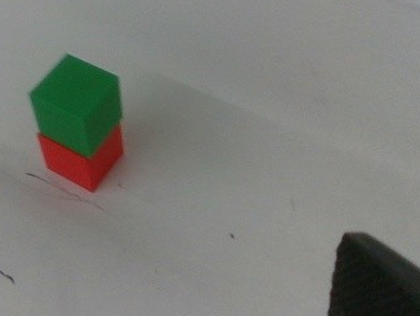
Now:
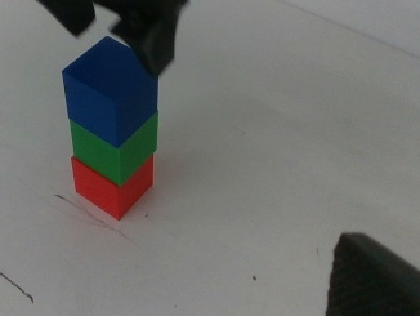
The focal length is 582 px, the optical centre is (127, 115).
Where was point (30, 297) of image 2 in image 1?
[10, 278]
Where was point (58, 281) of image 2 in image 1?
[37, 259]
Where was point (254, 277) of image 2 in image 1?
[232, 236]
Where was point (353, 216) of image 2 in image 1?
[328, 164]
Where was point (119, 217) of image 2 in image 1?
[92, 189]
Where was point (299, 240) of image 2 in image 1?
[273, 193]
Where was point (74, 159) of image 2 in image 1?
[40, 135]
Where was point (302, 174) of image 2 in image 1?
[271, 127]
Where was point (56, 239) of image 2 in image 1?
[30, 217]
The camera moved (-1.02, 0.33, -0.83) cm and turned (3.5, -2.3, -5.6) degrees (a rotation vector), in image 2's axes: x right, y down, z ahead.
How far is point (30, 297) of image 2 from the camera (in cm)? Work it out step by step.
Match in image 1: (10, 278)
Lens distortion: small
Without the rotation = (10, 278) rotated by (-3.5, 2.3, 5.6) degrees = (15, 304)
Parallax in x = 15 - 30 = -15 px
Pixels from centre = 15 - 127 = -112 px
Depth = (focal length * move right - pixels from centre * move ahead) / parallax = (582 * (-1.02) - (-112) * (-0.83)) / (-15) = (-593.64 - 92.96) / (-15) = -686.6 / (-15) = 45.8 cm
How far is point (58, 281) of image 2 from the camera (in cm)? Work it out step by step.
Match in image 1: (37, 259)
Lens distortion: small
Without the rotation = (37, 259) rotated by (-3.5, 2.3, 5.6) degrees = (44, 288)
Parallax in x = 44 - 58 = -14 px
Pixels from centre = 44 - 127 = -83 px
Depth = (focal length * move right - pixels from centre * move ahead) / parallax = (582 * (-1.02) - (-83) * (-0.83)) / (-14) = (-593.64 - 68.89) / (-14) = -662.53 / (-14) = 47.3 cm
